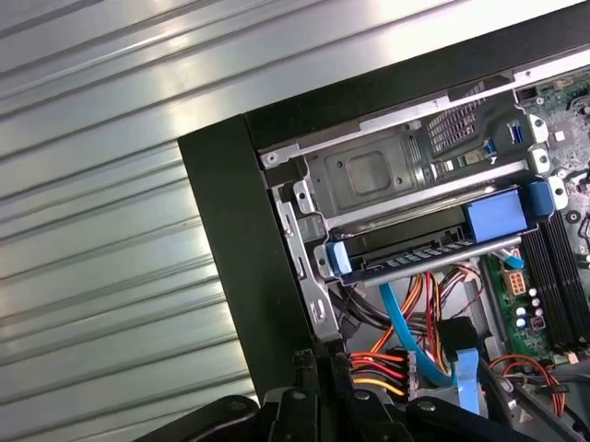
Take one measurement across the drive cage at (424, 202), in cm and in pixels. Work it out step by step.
Actual size ≈ 14.0 cm
Opposite edges: (286, 247), (550, 162)
Size in the image = sqrt((550 - 286)^2 + (247 - 162)^2) = 277 px
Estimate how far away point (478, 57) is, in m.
0.17
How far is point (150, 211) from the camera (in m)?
0.36
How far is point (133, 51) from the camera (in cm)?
35.8
